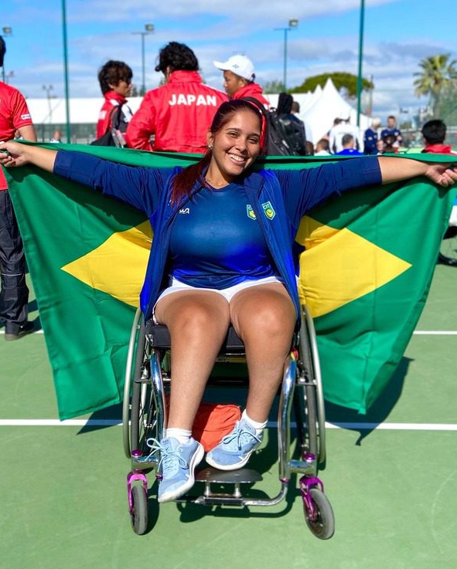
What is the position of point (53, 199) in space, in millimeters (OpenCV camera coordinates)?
(-833, -406, 3176)

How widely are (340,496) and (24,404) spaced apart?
73.7 inches

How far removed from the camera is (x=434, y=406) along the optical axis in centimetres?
363

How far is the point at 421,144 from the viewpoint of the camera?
74.8 ft

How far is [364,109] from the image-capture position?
54.7 metres

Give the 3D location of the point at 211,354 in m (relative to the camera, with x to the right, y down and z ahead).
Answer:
(-0.06, 0.26, 2.48)

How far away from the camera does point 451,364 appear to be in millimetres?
4252

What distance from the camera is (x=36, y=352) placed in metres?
4.57

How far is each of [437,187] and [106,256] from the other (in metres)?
1.61

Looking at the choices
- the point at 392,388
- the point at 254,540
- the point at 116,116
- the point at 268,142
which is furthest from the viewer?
the point at 116,116

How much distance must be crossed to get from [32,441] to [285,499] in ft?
4.28

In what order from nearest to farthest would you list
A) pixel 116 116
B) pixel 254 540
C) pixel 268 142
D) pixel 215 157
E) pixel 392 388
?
pixel 254 540
pixel 215 157
pixel 392 388
pixel 268 142
pixel 116 116

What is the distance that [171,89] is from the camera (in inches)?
179

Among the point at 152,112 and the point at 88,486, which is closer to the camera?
the point at 88,486

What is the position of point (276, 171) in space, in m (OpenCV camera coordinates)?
(0.22, -0.52, 3.09)

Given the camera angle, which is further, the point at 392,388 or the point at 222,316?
the point at 392,388

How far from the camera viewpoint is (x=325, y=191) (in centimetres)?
299

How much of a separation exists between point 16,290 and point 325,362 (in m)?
2.48

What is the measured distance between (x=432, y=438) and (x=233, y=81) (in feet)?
9.22

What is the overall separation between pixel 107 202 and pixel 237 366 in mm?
1005

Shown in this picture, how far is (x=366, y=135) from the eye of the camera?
14.3 metres

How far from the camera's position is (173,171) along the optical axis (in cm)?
307

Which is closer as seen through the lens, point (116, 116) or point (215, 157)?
point (215, 157)
